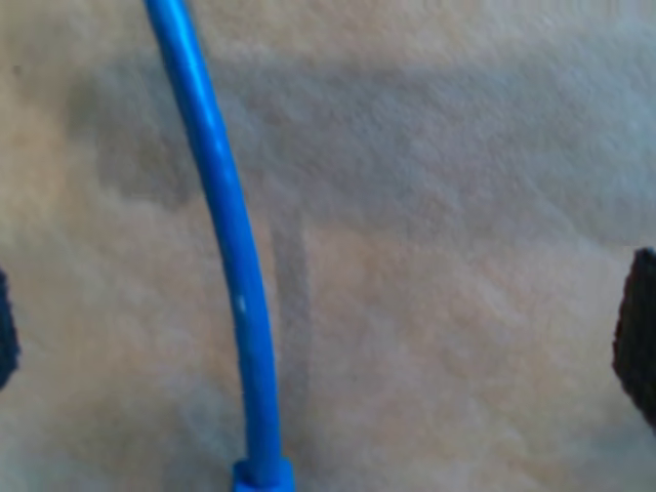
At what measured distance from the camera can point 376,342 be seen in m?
0.135

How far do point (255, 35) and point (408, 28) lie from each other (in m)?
0.028

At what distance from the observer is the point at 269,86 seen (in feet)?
0.384

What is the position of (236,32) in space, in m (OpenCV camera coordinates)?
(-0.018, -0.038, 0.114)

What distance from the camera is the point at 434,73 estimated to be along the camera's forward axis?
0.117 meters

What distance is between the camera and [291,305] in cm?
13.1

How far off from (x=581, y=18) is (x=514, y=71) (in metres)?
0.015

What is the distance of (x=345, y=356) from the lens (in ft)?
0.445

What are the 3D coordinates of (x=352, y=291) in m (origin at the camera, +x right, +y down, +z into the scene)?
(0.003, 0.010, 0.131)

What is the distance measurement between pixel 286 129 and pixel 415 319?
0.048 meters

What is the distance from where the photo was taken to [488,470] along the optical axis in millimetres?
146

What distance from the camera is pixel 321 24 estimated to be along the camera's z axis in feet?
0.372

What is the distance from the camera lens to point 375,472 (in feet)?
0.479

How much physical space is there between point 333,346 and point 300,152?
4.3cm

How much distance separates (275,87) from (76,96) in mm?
37

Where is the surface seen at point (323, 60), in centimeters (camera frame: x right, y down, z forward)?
(-0.2, -3.4, 11.6)

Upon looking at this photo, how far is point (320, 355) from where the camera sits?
135 mm
